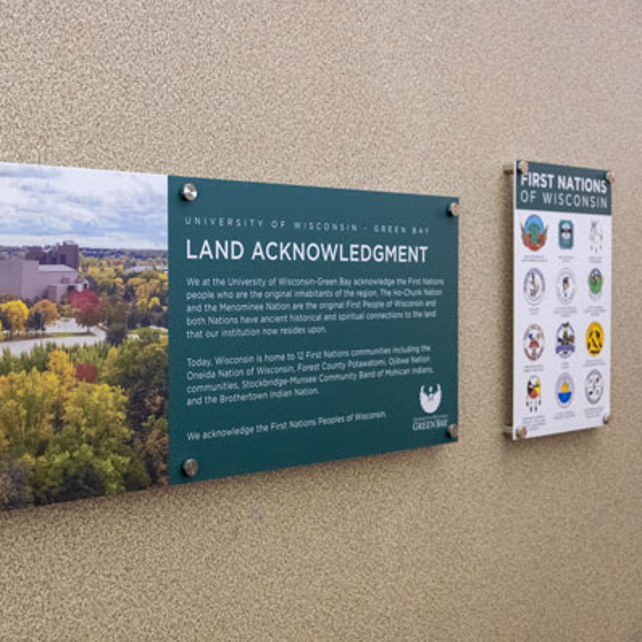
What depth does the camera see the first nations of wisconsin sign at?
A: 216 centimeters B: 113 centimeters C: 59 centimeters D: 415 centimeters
A
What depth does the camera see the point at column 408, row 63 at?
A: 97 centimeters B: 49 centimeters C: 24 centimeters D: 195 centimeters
D
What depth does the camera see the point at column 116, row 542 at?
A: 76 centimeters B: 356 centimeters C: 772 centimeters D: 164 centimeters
D
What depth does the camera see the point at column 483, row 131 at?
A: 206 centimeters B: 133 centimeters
A
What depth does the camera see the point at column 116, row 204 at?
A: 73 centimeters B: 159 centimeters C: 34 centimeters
B
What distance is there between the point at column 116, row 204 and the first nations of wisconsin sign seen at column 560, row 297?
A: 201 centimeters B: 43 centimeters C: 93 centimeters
C
